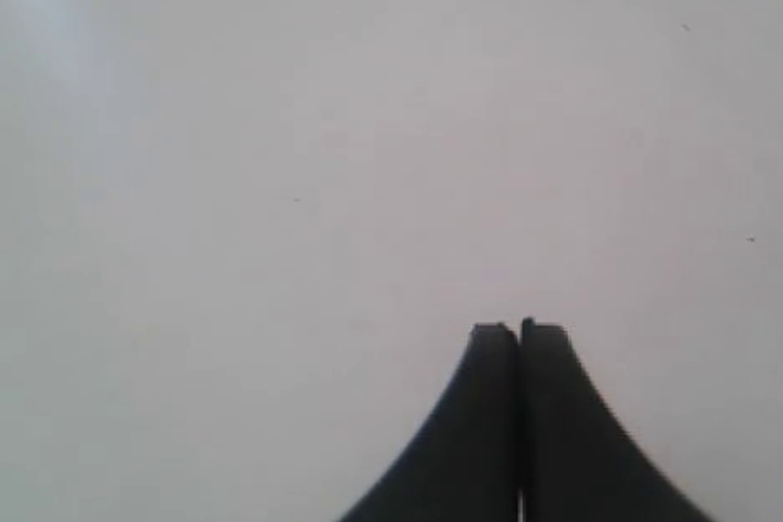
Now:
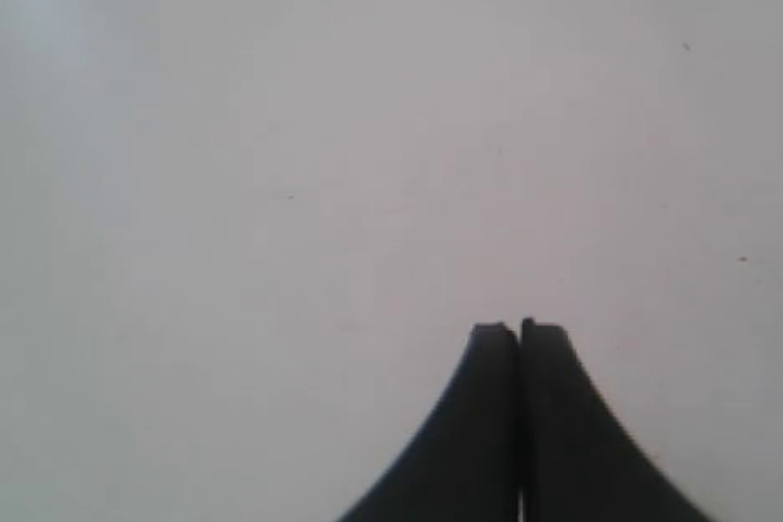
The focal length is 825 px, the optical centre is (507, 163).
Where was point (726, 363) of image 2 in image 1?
[736, 350]
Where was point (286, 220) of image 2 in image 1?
[285, 227]
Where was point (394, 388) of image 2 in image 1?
[400, 392]
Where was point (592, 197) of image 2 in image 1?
[593, 187]
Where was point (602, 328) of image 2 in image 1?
[608, 320]
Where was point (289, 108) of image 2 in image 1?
[284, 112]
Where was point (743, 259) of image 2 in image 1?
[750, 242]
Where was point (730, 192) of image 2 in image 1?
[733, 174]
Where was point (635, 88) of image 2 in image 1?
[634, 73]
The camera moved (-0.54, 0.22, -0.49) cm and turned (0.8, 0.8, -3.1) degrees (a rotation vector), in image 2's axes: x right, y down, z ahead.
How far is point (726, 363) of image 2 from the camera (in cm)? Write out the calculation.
Match in image 1: (736, 350)
Lens distortion: small
With the camera's turn undone = (736, 350) rotated by (-0.8, -0.8, 3.1) degrees = (714, 373)
Shift in x = 714 - 726 = -12 px
Pixels from centre = 714 - 507 = 207 px
Depth = (focal length * move right - pixels from centre * move ahead) / shift = (825 * (-0.54) - 207 * (-0.49)) / (-12) = (-445.5 - (-101.43)) / (-12) = -344.07 / (-12) = 28.7 cm
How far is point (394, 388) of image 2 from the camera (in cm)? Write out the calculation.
Match in image 1: (400, 392)
Lens distortion: small
With the camera's turn undone = (400, 392) rotated by (-0.8, -0.8, 3.1) degrees = (375, 398)
Shift in x = 375 - 394 = -19 px
Pixels from centre = 375 - 507 = -132 px
Depth = (focal length * move right - pixels from centre * move ahead) / shift = (825 * (-0.54) - (-132) * (-0.49)) / (-19) = (-445.5 - 64.68) / (-19) = -510.18 / (-19) = 26.9 cm
